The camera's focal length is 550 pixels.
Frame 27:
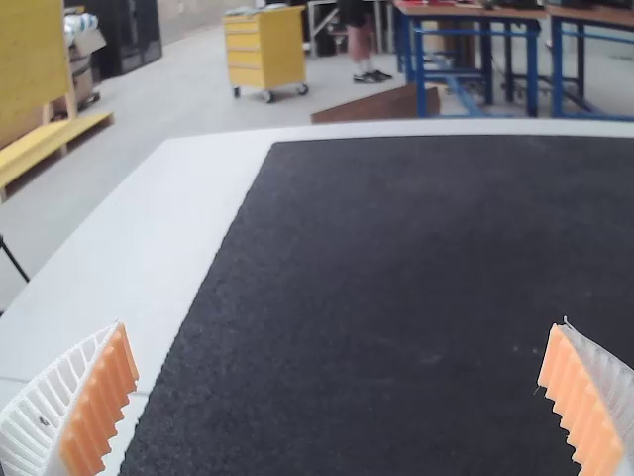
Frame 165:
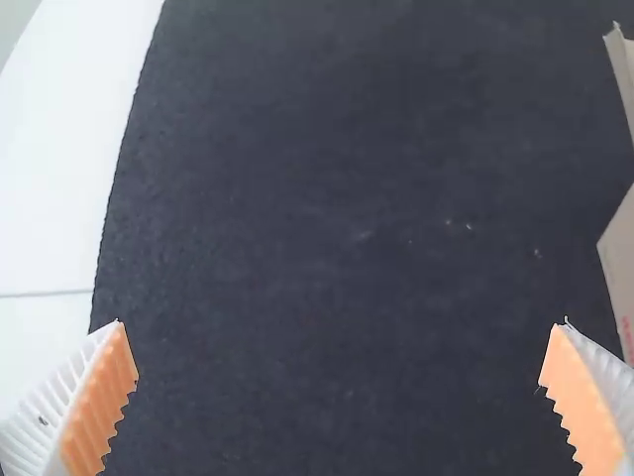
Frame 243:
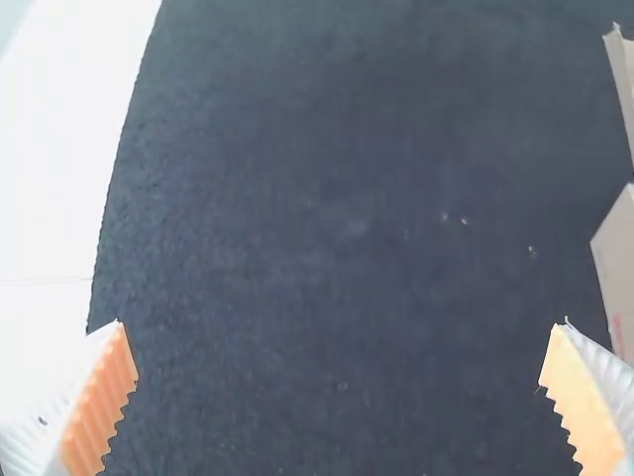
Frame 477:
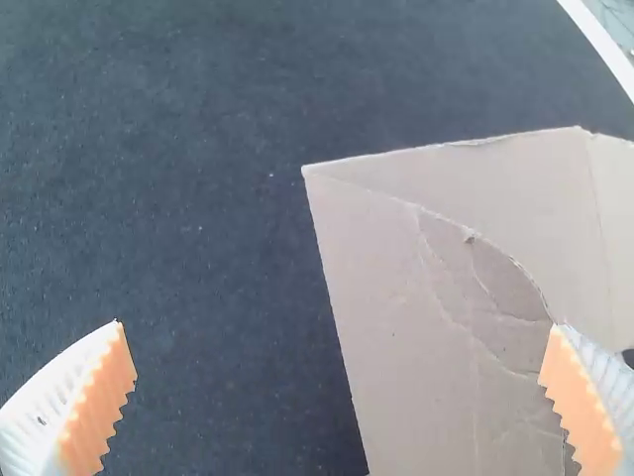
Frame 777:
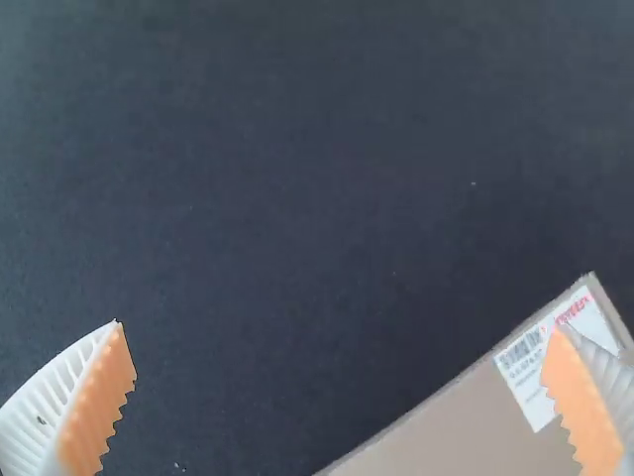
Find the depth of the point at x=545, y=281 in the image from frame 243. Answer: The depth is 0.405 m.
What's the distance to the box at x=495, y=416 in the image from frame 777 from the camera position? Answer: It's 0.231 m away.
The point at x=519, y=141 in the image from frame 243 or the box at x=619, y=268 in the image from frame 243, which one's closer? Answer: The box at x=619, y=268 in the image from frame 243 is the nearer one.
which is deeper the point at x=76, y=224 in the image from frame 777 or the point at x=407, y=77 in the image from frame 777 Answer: I'd go with the point at x=407, y=77 in the image from frame 777.
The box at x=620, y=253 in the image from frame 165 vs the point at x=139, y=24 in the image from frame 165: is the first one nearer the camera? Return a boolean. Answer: true
